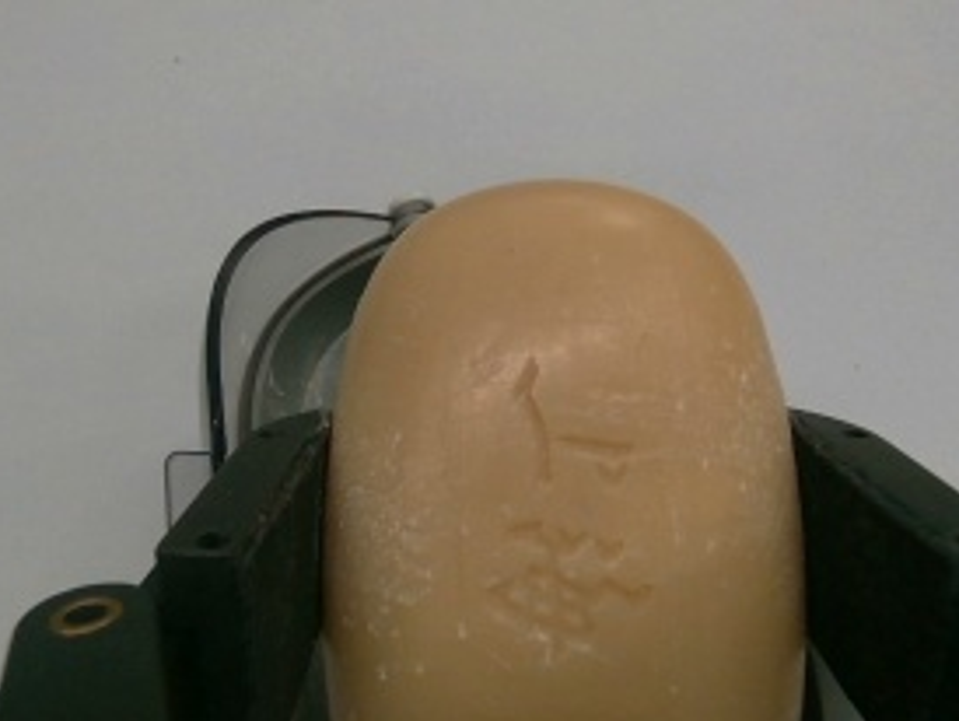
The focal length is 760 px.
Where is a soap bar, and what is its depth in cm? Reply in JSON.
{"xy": [561, 530], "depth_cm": 7.4}
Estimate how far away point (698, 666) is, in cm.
7.3
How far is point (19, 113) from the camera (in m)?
0.224
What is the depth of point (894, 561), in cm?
7.2
